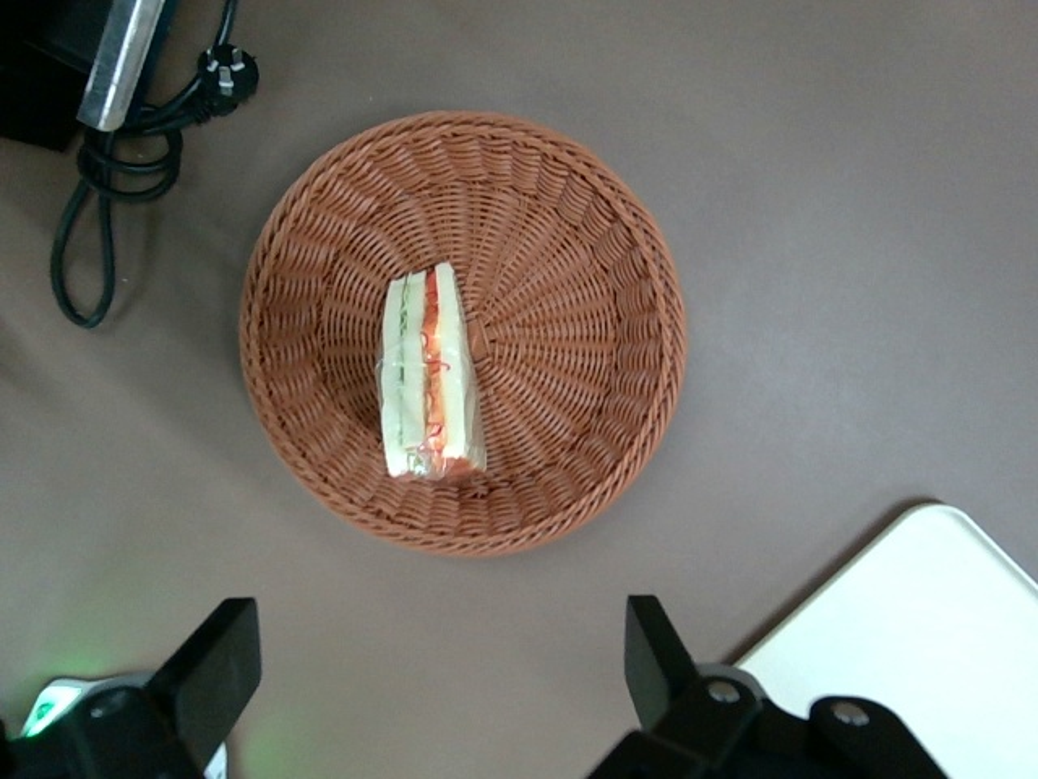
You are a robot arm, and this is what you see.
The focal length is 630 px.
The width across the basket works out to 287 millimeters.
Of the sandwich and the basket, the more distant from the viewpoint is the basket.
